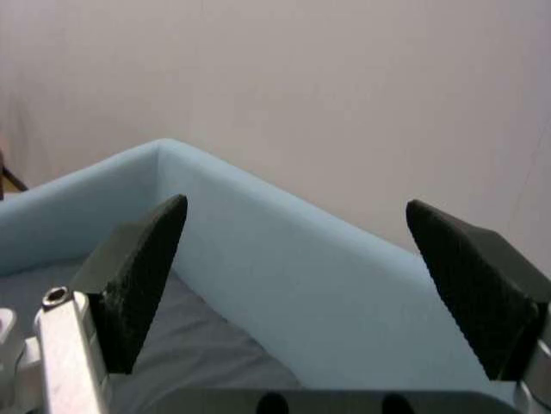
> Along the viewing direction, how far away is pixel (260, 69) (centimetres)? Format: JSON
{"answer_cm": 100.8}
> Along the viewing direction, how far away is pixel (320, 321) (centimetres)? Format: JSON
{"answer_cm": 80.3}
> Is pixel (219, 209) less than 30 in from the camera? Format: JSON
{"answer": false}
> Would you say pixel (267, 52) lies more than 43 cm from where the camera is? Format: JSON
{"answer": true}
